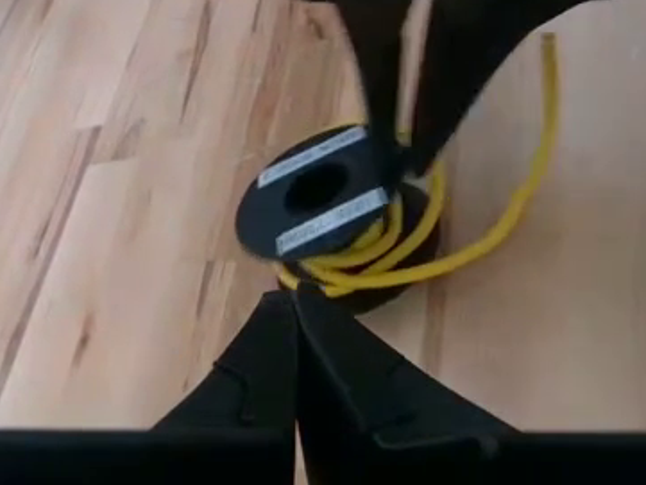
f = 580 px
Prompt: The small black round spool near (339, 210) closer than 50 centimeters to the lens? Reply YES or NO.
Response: YES

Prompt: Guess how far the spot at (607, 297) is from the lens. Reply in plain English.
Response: The spot at (607, 297) sits 20.3 centimeters from the camera.

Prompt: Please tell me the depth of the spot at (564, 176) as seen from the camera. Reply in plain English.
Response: The depth of the spot at (564, 176) is 22.7 centimeters.

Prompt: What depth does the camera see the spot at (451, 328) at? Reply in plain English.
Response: In this image, the depth of the spot at (451, 328) is roughly 21.8 centimeters.

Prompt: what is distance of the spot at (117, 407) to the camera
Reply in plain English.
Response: The spot at (117, 407) is at a depth of 26.1 centimeters.

